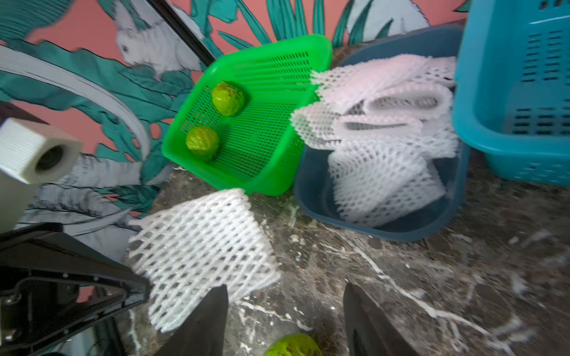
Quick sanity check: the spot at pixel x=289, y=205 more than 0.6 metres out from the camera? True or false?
False.
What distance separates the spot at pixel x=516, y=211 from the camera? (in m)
Estimated at 0.188 metres.
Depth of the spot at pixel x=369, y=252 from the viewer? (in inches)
The depth is 9.4 inches.
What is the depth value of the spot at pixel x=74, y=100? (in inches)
I'd say 18.5 inches.
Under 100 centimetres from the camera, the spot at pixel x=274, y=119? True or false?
True.
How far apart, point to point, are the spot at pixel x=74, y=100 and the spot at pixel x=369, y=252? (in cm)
The distance is about 68.8 centimetres.
